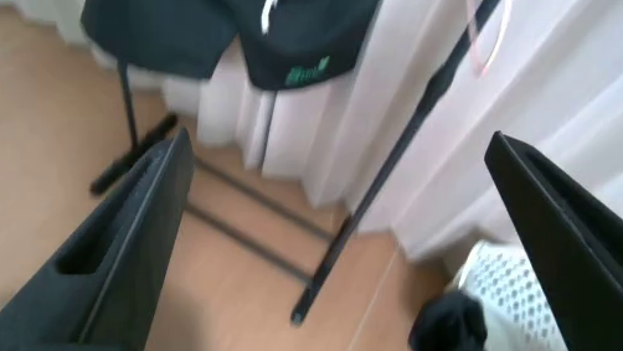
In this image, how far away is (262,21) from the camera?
688mm

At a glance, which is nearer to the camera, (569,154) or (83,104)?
(569,154)

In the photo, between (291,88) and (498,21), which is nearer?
(498,21)

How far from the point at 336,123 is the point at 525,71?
0.455m

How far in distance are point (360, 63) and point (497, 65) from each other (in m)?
0.278

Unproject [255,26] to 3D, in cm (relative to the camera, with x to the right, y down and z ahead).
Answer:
(-10.0, -26.2, 69.7)

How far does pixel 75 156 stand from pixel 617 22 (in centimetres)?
147.7

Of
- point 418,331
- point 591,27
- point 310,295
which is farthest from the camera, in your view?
point 310,295

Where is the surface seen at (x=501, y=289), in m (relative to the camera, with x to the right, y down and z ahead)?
(0.591, 0.355, 1.244)

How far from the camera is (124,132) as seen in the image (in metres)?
1.431

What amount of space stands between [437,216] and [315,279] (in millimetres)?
416

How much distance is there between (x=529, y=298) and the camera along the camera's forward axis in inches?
47.05

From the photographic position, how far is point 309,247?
1330 millimetres

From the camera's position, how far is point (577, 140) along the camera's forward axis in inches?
31.25

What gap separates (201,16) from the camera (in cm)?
66.9

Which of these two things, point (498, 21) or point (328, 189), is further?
point (328, 189)

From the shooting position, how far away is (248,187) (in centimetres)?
139.8

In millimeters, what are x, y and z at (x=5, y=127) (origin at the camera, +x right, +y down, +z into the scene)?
(-1042, -165, 1336)

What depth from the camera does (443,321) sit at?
96.1 cm

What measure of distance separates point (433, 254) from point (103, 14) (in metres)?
1.144

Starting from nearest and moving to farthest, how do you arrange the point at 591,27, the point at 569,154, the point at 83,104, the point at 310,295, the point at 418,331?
the point at 591,27, the point at 569,154, the point at 418,331, the point at 310,295, the point at 83,104

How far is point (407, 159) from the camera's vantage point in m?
1.027

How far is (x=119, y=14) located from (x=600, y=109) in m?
0.825
